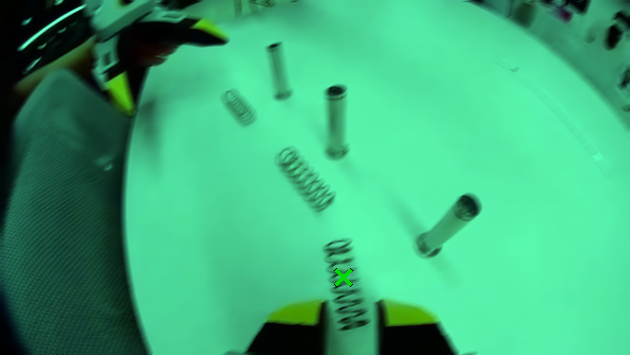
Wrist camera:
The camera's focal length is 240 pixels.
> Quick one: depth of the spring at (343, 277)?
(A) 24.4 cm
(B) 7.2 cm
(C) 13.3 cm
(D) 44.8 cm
C
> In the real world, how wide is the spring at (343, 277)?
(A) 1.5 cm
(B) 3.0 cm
A
